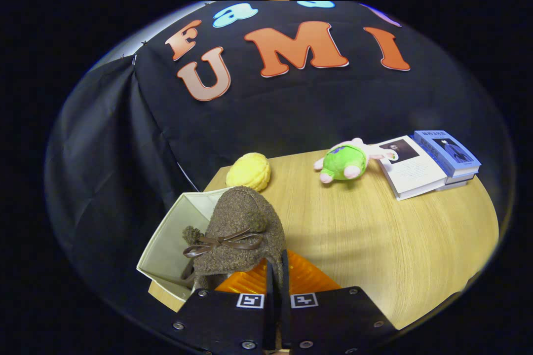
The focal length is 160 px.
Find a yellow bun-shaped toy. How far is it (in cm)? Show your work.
Position in the image: (249, 171)
Endpoints: (230, 168), (271, 174)
Apparent size = √((271 - 230)² + (174 - 168)²) = 41 px
Real size ≈ 13.6 cm
Depth = focal length · real size / apparent size = 160 · 13.6 / 41 = 53.1 cm
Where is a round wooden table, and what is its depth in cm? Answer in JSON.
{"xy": [392, 246], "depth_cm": 25.8}
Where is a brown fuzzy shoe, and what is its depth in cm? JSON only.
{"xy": [239, 231], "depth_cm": 12.9}
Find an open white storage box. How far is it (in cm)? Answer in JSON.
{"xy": [168, 241], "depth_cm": 28.4}
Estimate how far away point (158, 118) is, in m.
0.70
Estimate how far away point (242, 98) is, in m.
0.61
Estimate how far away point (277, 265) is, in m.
0.11
